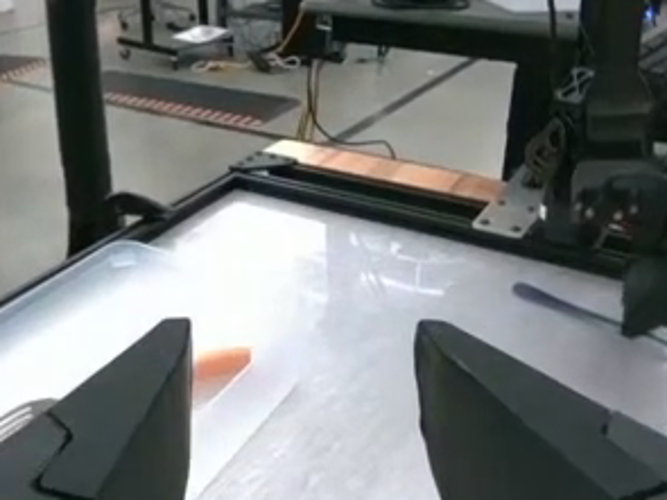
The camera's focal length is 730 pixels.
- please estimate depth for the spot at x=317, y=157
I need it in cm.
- The camera is 94.7 centimetres from the spot at x=317, y=157.
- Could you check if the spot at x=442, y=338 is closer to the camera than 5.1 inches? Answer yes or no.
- Yes
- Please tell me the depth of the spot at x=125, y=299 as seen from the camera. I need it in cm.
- It's roughly 62.1 centimetres from the lens.
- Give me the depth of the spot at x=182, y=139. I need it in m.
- 3.478 metres.
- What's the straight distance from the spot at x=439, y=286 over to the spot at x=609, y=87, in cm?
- About 21.4 centimetres apart.
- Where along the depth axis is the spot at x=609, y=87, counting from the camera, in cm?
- Estimated at 58.0 centimetres.
